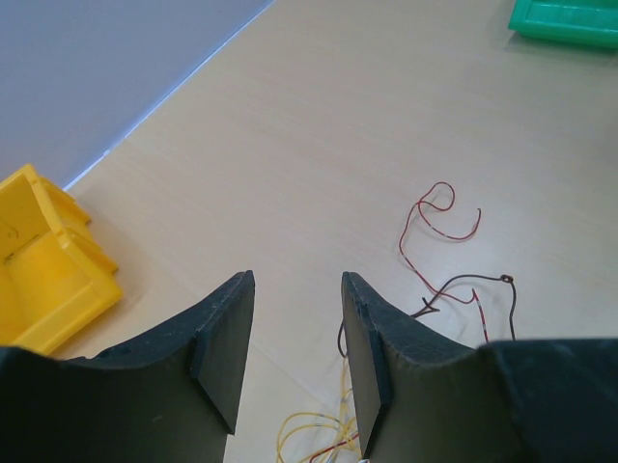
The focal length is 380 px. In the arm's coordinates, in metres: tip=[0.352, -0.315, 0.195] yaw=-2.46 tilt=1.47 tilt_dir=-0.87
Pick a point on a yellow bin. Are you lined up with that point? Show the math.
Yellow bin: pixel (59, 284)
Spot straight below the gripper: (357, 378)
Offset right in the image ≈ -0.314 m
Offset up in the image ≈ 0.112 m
Image right, in the arm's axes = (cos(yaw), sin(yaw)) = (cos(-2.46), sin(-2.46)) = (-0.777, -0.630)
Image up, in the arm's axes = (-sin(yaw), cos(yaw)) = (0.630, -0.777)
Move = offset right · image right + offset up · image up = -0.314 · (-0.777, -0.630) + 0.112 · (0.630, -0.777) = (0.315, 0.111) m
Goal = tip + move = (0.352, -0.315) + (0.315, 0.111) = (0.667, -0.204) m
Distance to move = √(0.315² + 0.111²) = 0.334 m
Lined up (within 0.02 m)? 0.334 ≥ 0.02, so no
